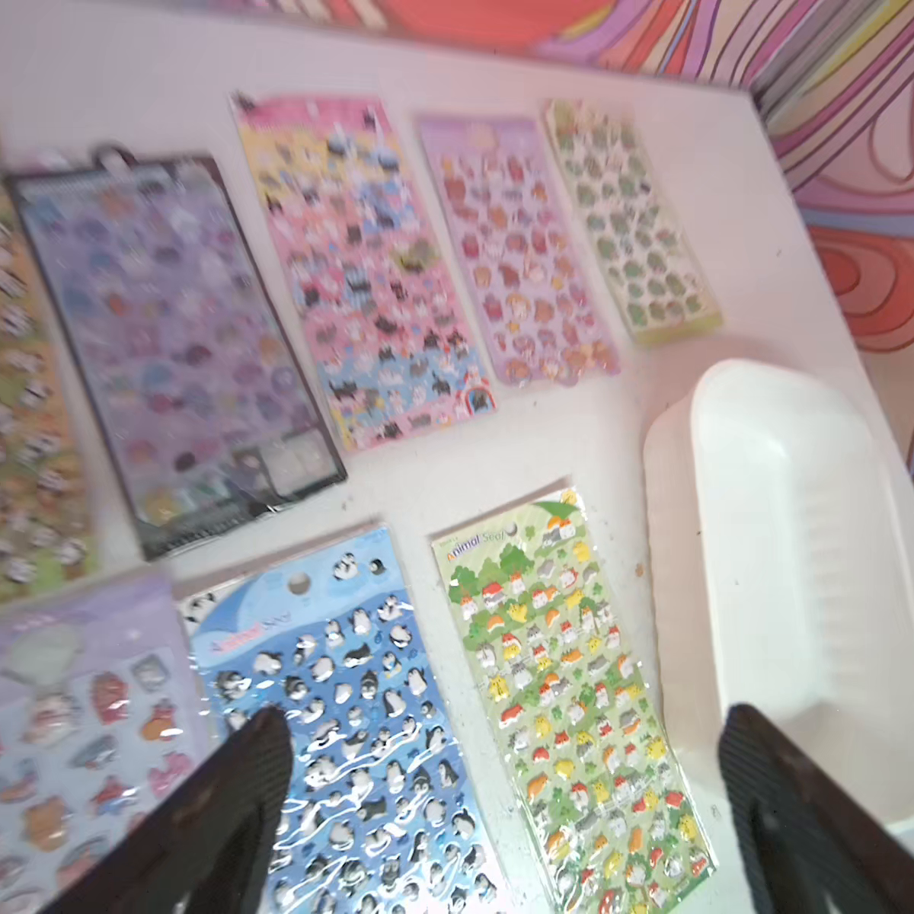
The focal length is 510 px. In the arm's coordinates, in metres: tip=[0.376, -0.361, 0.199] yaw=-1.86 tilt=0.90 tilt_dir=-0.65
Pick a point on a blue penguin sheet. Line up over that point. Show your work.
Blue penguin sheet: pixel (355, 711)
Spot straight below the gripper: (354, 688)
Error right in the picture ≈ 0.002 m
Error up in the picture ≈ -0.009 m
Picture right, in the arm's axes = (cos(yaw), sin(yaw)) = (cos(-1.86), sin(-1.86)) = (-0.285, -0.958)
Picture up, in the arm's axes = (-sin(yaw), cos(yaw)) = (0.958, -0.285)
Move = error right × picture right + error up × picture up = 0.002 × (-0.285, -0.958) + (-0.009) × (0.958, -0.285) = (-0.009, 0.001) m
New position = tip + move = (0.376, -0.361) + (-0.009, 0.001) = (0.367, -0.360) m
Length of the move = √((-0.009)² + 0.001²) = 0.009 m
Lined up before moving (within 0.02 m)? 0.009 < 0.02, so yes
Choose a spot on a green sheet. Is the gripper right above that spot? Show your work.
Green sheet: pixel (569, 681)
Spot straight below the gripper: (354, 688)
Error right in the picture ≈ 0.118 m
Error up in the picture ≈ 0.001 m
Picture right, in the arm's axes = (cos(yaw), sin(yaw)) = (cos(-1.86), sin(-1.86)) = (-0.285, -0.958)
Picture up, in the arm's axes = (-sin(yaw), cos(yaw)) = (0.958, -0.285)
Move = error right × picture right + error up × picture up = 0.118 × (-0.285, -0.958) + 0.001 × (0.958, -0.285) = (-0.033, -0.113) m
New position = tip + move = (0.376, -0.361) + (-0.033, -0.113) = (0.343, -0.474) m
Length of the move = √((-0.033)² + (-0.113)²) = 0.118 m
Lined up (within 0.02 m)? 0.118 ≥ 0.02, so no
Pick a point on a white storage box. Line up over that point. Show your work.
White storage box: pixel (797, 569)
Spot straight below the gripper: (354, 688)
Error right in the picture ≈ 0.311 m
Error up in the picture ≈ 0.067 m
Picture right, in the arm's axes = (cos(yaw), sin(yaw)) = (cos(-1.86), sin(-1.86)) = (-0.285, -0.958)
Picture up, in the arm's axes = (-sin(yaw), cos(yaw)) = (0.958, -0.285)
Move = error right × picture right + error up × picture up = 0.311 × (-0.285, -0.958) + 0.067 × (0.958, -0.285) = (-0.024, -0.317) m
New position = tip + move = (0.376, -0.361) + (-0.024, -0.317) = (0.352, -0.678) m
Length of the move = √((-0.024)² + (-0.317)²) = 0.318 m
Lined up before moving (within 0.02 m)? 0.318 ≥ 0.02, so no
